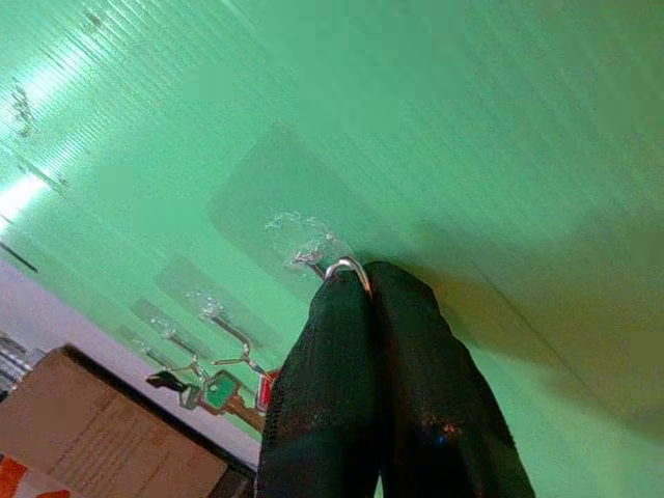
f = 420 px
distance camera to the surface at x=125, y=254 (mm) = 177
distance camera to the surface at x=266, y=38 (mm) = 67
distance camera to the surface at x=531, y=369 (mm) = 99
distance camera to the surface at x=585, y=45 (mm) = 49
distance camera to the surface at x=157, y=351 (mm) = 298
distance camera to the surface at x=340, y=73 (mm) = 65
